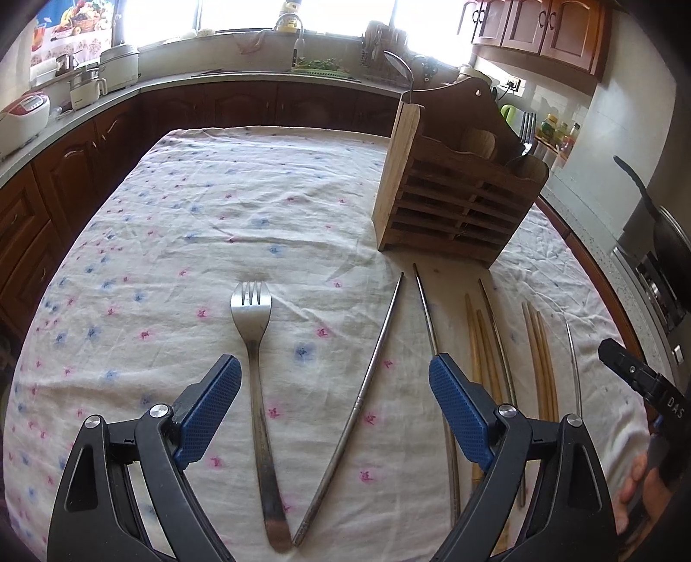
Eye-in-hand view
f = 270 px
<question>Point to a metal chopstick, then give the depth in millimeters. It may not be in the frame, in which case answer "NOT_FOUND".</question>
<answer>358,403, 152 mm</answer>
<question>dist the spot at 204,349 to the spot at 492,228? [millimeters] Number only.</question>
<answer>272</answer>
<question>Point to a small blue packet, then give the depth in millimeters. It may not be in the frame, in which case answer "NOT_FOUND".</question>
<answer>NOT_FOUND</answer>
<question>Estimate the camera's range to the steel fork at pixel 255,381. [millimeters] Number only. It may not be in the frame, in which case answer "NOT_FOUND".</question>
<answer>151</answer>
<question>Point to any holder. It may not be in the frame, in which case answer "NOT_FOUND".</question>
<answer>454,208</answer>
